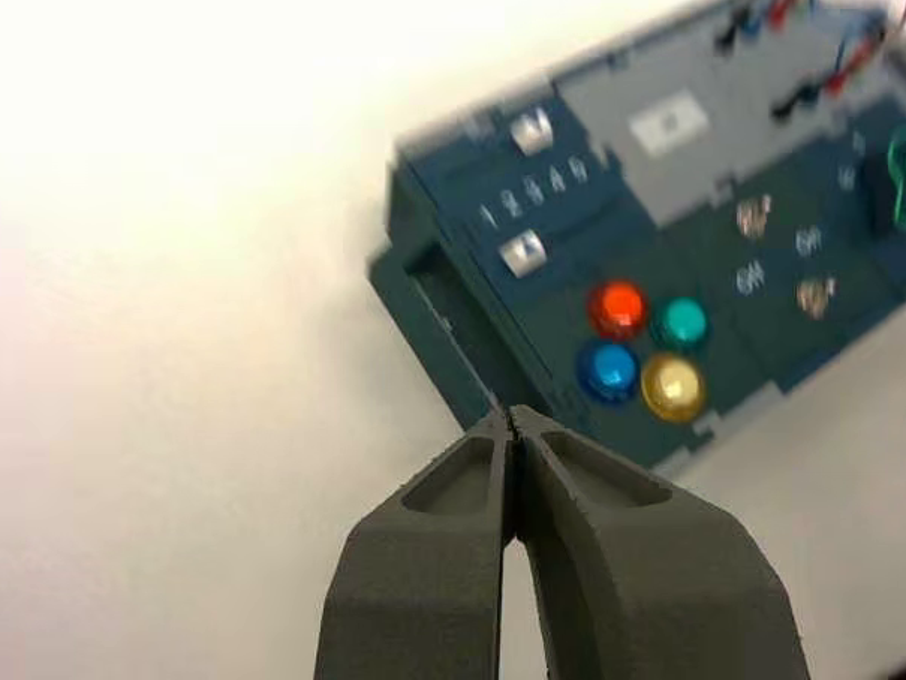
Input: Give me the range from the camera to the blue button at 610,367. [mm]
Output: It's roughly 315 mm from the lens.
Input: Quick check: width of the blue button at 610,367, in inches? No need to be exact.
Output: That'd be about 1 in.
